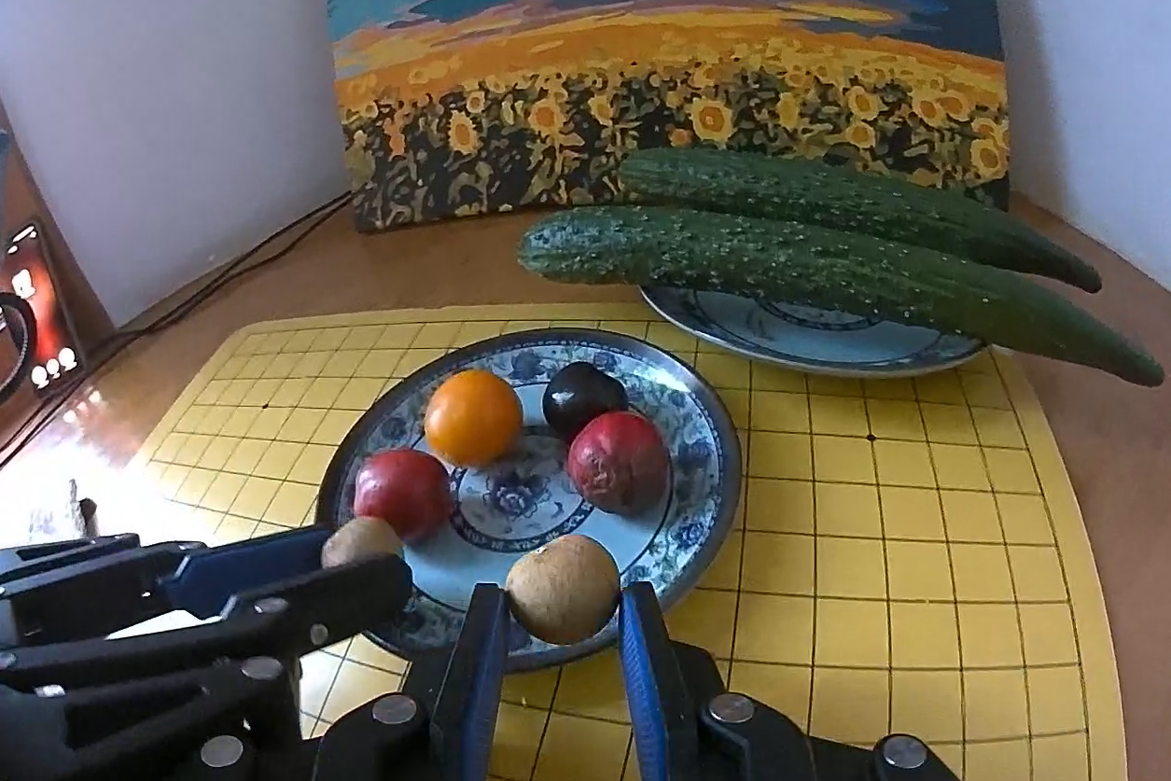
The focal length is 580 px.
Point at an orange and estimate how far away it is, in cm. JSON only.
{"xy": [474, 417], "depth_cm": 19.5}
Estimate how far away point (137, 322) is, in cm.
43.8
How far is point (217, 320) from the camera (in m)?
0.38
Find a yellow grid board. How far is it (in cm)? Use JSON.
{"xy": [904, 573], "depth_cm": 15.6}
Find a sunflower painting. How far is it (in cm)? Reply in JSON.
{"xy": [547, 0], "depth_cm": 30.2}
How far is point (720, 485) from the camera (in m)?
0.18
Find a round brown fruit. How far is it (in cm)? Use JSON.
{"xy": [563, 585], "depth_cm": 11.2}
